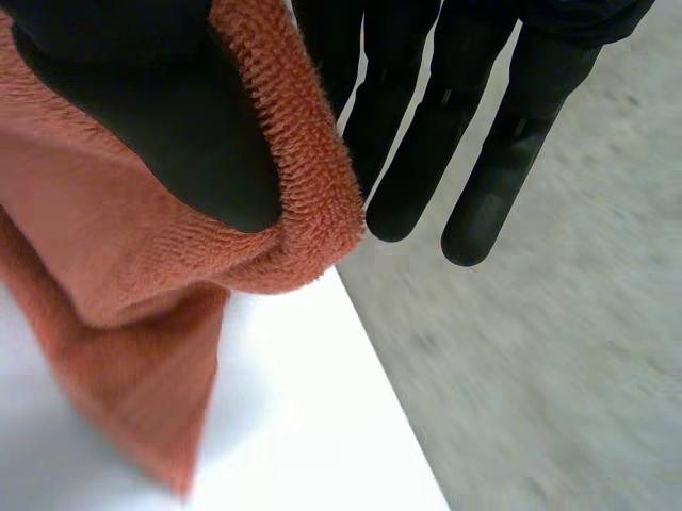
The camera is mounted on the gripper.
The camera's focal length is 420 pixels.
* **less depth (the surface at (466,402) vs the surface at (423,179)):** The surface at (423,179)
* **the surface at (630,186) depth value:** 47.4 cm
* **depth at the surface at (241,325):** 36.2 cm
